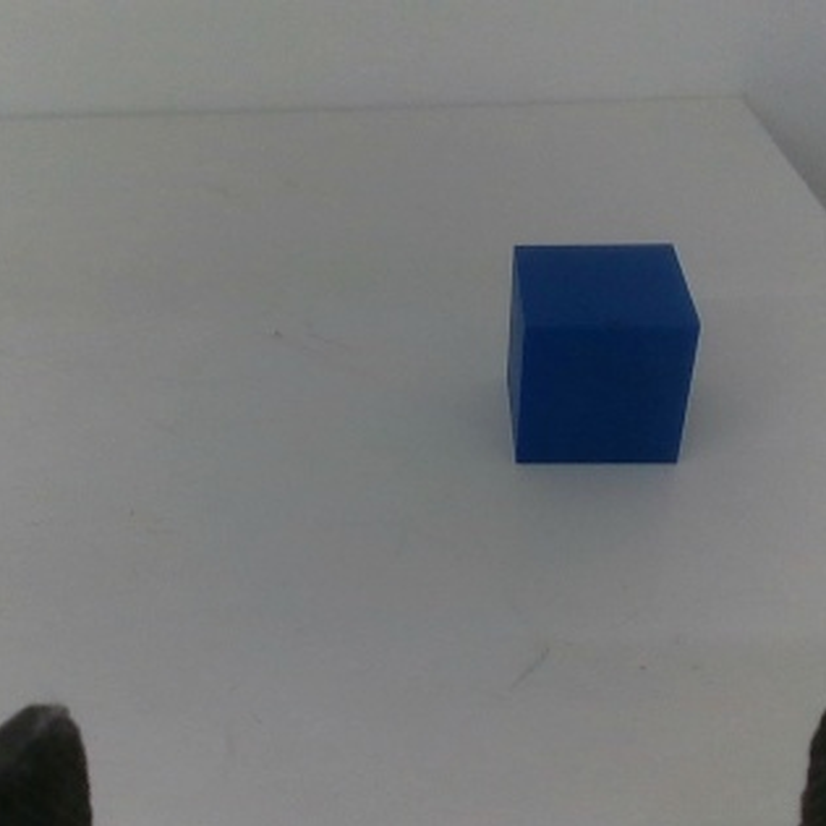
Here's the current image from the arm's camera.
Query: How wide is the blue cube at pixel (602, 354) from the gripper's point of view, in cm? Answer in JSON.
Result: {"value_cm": 5.4}
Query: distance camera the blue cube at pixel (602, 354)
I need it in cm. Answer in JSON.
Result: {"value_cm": 34.6}
